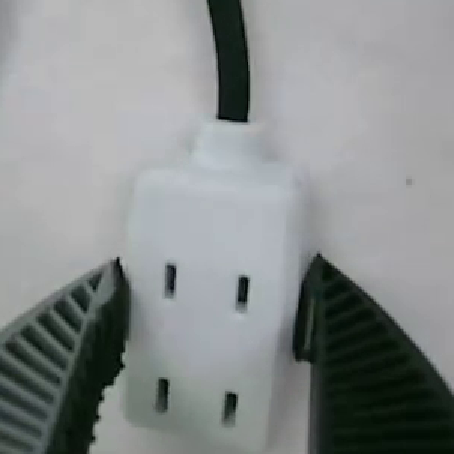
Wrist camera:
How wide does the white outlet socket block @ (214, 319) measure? about 0.029 meters
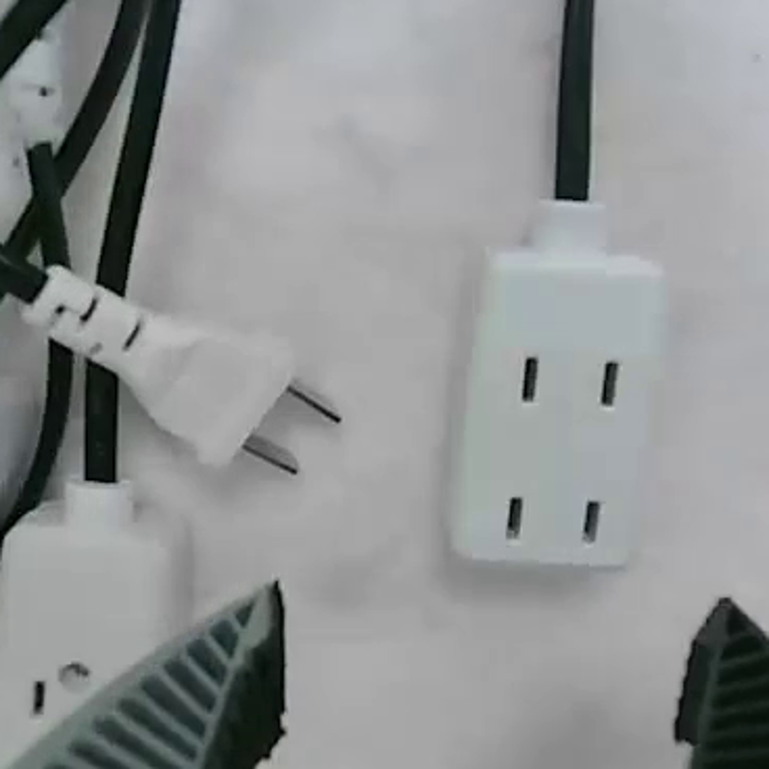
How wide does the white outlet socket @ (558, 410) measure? about 0.030 meters
